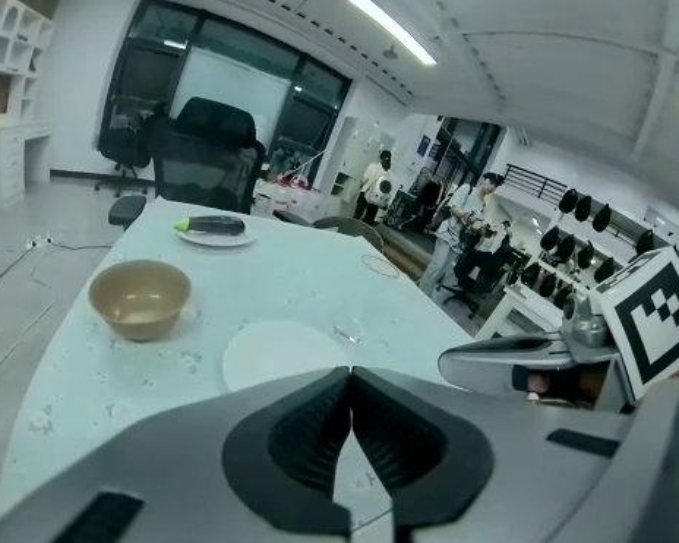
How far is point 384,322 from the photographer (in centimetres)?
41.7

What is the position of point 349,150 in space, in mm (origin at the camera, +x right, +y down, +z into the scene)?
(139, -1889, 3158)

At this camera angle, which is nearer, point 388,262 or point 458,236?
point 388,262

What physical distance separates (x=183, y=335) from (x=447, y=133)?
611.3 centimetres

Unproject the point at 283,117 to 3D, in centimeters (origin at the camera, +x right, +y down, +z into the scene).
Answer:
(-91.9, -243.9, 303.2)

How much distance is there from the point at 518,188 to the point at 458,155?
2.244 m

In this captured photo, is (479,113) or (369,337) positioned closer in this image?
(369,337)

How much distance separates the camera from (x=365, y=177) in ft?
10.908

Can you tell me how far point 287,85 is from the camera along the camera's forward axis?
2789mm

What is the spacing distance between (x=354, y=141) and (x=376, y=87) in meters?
1.238

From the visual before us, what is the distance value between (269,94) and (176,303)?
3822 mm

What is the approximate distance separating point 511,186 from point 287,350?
7792 mm

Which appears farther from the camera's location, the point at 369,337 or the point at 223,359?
the point at 369,337

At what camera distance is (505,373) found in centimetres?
11.5

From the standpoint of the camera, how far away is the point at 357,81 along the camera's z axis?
296.4cm

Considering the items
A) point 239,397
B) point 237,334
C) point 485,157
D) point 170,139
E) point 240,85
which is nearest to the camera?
point 239,397

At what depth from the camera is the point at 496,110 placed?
2315 mm

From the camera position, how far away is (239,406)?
0.227 ft

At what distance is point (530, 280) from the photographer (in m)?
1.766

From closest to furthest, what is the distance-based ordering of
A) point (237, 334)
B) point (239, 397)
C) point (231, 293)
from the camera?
1. point (239, 397)
2. point (237, 334)
3. point (231, 293)

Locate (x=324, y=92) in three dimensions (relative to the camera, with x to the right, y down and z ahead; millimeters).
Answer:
(-284, -3017, 3103)

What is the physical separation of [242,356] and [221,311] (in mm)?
87

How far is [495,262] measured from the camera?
83.38 inches
